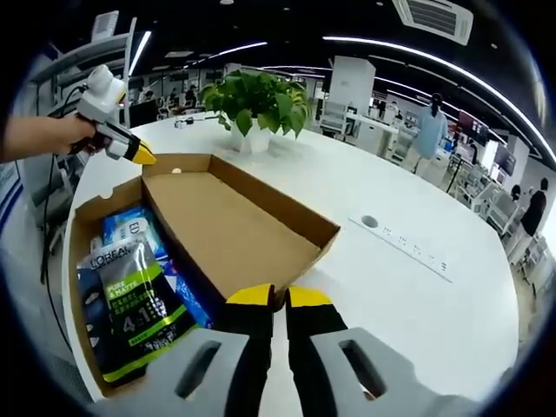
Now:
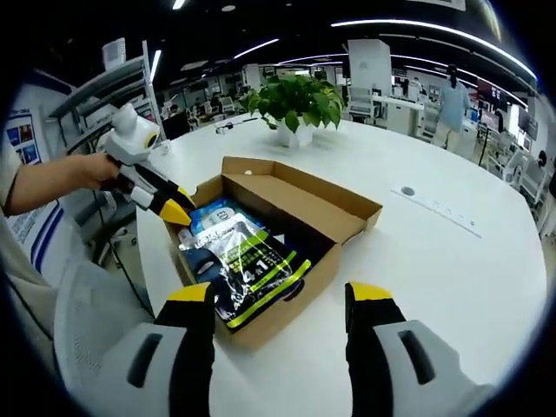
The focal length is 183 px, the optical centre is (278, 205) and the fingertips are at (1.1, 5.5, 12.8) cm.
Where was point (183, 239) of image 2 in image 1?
[93, 250]
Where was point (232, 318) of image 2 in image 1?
[108, 371]
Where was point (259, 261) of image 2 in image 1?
[142, 307]
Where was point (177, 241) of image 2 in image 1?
[85, 253]
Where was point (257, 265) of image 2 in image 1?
[139, 313]
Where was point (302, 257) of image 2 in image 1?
[191, 318]
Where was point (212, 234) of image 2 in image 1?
[109, 254]
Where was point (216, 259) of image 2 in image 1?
[102, 291]
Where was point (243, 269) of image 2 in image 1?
[125, 313]
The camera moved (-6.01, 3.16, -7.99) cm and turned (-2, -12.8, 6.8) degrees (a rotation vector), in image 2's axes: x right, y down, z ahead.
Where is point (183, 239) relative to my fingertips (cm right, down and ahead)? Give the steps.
Same point in image 1: (93, 250)
Lens distortion: too large to triangulate
Depth ≈ 31.4 cm
Right of the camera ≈ -18.3 cm
Down from the camera ≈ 6.6 cm
From the fingertips = (right, down, depth) − fingertips = (-18.3, 6.6, 31.4) − (1.1, 5.5, 12.8) = (-19.4, 1.1, 18.6) cm
Between the fingers? no
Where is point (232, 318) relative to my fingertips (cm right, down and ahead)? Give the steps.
Same point in image 1: (108, 371)
Lens distortion: too large to triangulate
Depth ≈ 15.3 cm
Right of the camera ≈ -4.6 cm
Down from the camera ≈ 11.3 cm
From the fingertips = (right, down, depth) − fingertips = (-4.6, 11.3, 15.3) − (1.1, 5.5, 12.8) = (-5.7, 5.8, 2.5) cm
Between the fingers? no
